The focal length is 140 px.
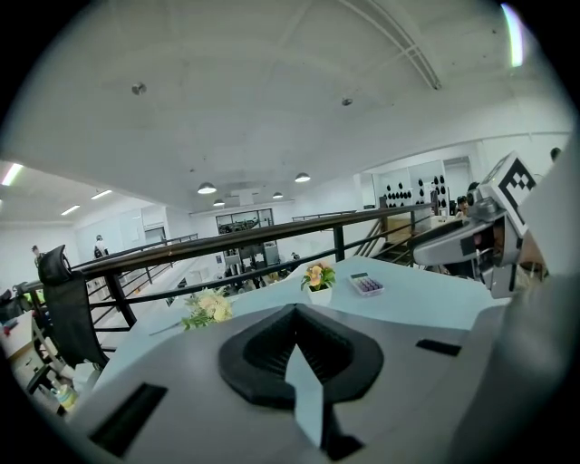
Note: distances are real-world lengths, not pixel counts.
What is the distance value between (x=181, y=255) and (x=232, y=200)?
6051 mm

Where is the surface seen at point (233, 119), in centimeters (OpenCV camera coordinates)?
(-131.0, -256.2, 234.3)

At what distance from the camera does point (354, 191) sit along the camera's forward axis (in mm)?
4093

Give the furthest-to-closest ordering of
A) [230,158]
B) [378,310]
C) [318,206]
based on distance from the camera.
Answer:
[318,206] > [230,158] > [378,310]

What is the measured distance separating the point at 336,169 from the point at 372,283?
4462 mm

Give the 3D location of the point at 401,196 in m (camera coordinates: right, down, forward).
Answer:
(3.856, -1.373, 3.988)

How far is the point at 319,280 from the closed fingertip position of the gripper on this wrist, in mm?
295

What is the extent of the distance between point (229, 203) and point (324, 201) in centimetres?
422.5

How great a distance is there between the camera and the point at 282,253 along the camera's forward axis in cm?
763.7

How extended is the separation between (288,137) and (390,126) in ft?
8.700

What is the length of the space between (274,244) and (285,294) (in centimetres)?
740.1

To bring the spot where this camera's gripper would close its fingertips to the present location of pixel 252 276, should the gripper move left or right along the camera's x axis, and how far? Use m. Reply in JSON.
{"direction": "left", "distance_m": 0.219}

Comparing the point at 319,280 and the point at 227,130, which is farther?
the point at 227,130

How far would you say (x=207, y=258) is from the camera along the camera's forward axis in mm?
5686

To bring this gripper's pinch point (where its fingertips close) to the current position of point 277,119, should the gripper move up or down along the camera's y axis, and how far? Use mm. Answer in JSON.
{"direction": "up", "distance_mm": 2813}

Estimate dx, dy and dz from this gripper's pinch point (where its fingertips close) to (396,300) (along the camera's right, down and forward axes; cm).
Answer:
(32.1, 15.5, 23.8)

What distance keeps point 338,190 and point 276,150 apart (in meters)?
2.486

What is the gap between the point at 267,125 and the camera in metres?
2.824

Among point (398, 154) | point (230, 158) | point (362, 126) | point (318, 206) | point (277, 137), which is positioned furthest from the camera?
point (318, 206)

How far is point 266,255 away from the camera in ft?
24.928

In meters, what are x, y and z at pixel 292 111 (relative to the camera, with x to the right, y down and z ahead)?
(-0.011, -2.814, 2.470)

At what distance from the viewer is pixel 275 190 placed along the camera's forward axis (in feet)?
20.532

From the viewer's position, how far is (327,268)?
41.5cm

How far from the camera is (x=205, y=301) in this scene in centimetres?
36.0

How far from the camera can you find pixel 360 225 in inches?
129.03

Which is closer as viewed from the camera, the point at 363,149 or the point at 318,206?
the point at 363,149
